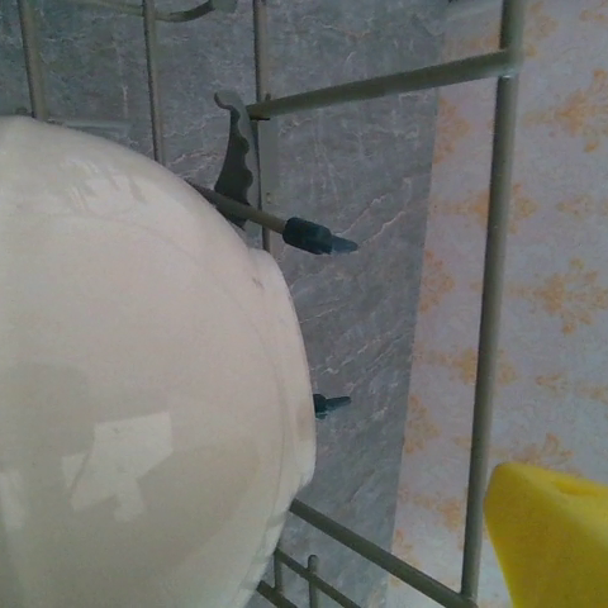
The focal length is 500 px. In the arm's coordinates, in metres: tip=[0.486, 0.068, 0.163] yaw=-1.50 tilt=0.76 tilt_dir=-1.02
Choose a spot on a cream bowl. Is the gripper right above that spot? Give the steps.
Cream bowl: at (60, 367)
Where the gripper would land: (31, 351)
Gap right in the picture ≈ -0.034 m, after correcting for the viewing angle (in raw pixels, the point is right of the landing spot)
Gap up in the picture ≈ 0.028 m, after correcting for the viewing angle (in raw pixels, the point is below the landing spot)
Picture right, in the arm's axes = (cos(yaw), sin(yaw)) = (cos(-1.50), sin(-1.50)) = (0.071, -0.997)
Picture up, in the arm's axes = (-sin(yaw), cos(yaw)) = (0.997, 0.071)
Move = gap right × picture right + gap up × picture up = -0.034 × (0.071, -0.997) + 0.028 × (0.997, 0.071) = (0.026, 0.036) m
Goal = tip + move = (0.486, 0.068) + (0.026, 0.036) = (0.512, 0.104) m
Distance to move = √(0.026² + 0.036²) = 0.044 m
Lined up (within 0.02 m)? 0.044 ≥ 0.02, so no
